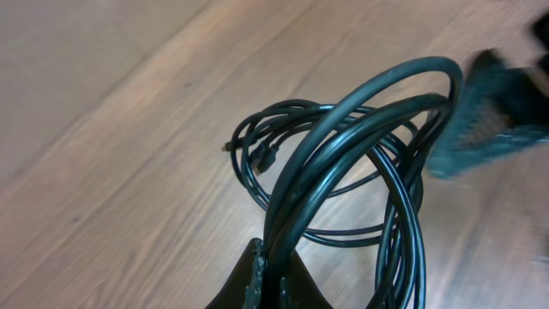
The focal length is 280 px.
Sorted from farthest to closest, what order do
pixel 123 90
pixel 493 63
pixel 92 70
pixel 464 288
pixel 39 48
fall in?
pixel 123 90, pixel 92 70, pixel 39 48, pixel 464 288, pixel 493 63

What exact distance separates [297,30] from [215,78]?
0.159 metres

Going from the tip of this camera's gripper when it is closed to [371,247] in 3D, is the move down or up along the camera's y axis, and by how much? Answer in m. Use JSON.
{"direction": "down", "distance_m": 0.073}

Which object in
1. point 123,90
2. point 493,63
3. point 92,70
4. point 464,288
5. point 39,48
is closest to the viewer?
point 493,63

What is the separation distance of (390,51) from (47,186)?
56.4cm

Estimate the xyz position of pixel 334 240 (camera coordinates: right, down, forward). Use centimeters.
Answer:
(6.9, 10.1, 32.6)

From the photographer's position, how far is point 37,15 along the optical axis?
358mm

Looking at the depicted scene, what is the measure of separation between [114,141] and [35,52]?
152 millimetres

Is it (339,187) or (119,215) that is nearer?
(339,187)

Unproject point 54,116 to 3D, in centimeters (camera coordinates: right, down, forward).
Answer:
(-35.2, -6.1, 44.0)

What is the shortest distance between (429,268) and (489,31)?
1.159ft

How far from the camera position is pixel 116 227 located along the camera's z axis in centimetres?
38.0

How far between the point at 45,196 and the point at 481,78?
548mm

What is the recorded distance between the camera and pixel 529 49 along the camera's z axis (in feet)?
1.255

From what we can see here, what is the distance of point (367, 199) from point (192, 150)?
25.1 centimetres

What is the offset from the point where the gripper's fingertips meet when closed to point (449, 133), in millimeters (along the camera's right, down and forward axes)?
(105, -47, 71)

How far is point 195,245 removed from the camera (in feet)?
1.157

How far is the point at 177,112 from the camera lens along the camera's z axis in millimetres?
441

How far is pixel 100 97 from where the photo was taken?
47.8 centimetres

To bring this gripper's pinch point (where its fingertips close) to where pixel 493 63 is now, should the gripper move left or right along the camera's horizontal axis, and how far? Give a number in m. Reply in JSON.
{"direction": "right", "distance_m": 0.128}

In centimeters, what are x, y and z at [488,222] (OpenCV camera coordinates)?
(23.9, 7.6, 30.9)

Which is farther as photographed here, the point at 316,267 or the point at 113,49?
the point at 113,49

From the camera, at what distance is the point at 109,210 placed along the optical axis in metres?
0.392

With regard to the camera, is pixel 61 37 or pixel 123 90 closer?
pixel 61 37

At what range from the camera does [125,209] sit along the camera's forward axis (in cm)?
38.9

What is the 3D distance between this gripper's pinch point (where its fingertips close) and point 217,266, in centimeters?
27.3

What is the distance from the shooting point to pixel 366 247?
32.0cm
